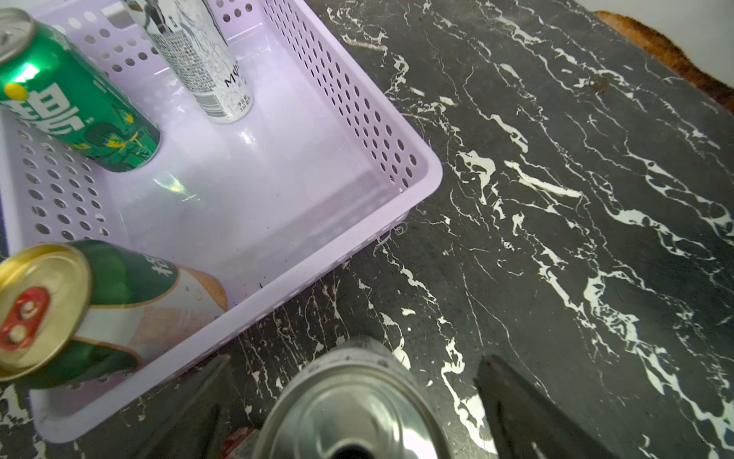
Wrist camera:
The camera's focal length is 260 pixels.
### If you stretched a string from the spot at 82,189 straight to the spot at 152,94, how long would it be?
around 5.1 in

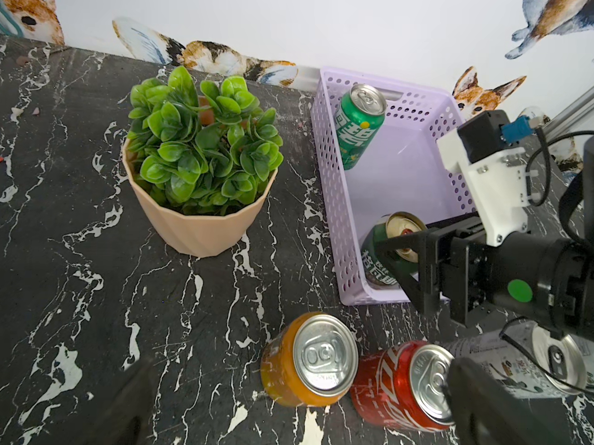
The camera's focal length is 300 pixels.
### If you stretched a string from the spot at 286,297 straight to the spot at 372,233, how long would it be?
around 5.1 in

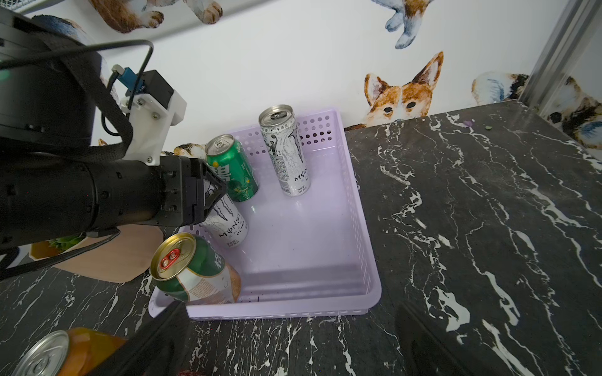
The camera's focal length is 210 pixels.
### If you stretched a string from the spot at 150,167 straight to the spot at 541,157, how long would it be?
around 21.3 in

